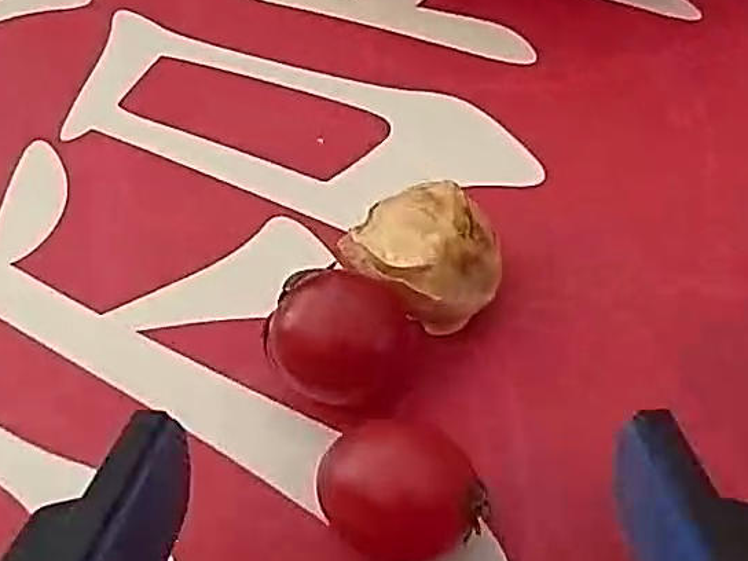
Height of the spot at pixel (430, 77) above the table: 0.0 cm.
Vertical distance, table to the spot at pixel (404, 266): 2.2 cm.
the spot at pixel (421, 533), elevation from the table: 1.5 cm.
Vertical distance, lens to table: 13.6 cm.
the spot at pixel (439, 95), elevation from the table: 0.0 cm.
